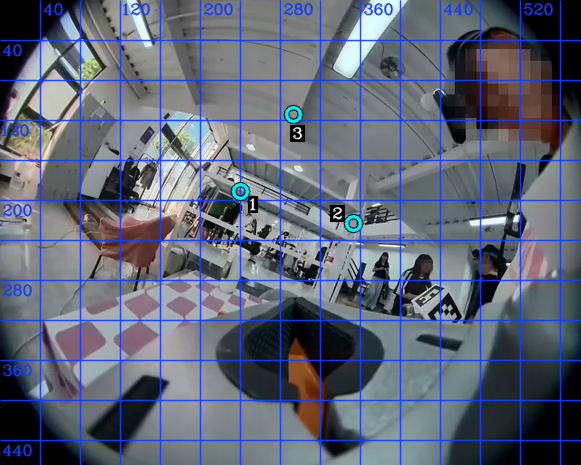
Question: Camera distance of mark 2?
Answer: 2.21 metres

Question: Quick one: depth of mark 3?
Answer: 1.56 metres

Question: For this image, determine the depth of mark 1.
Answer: 1.58 metres

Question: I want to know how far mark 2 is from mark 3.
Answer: 1.93 metres

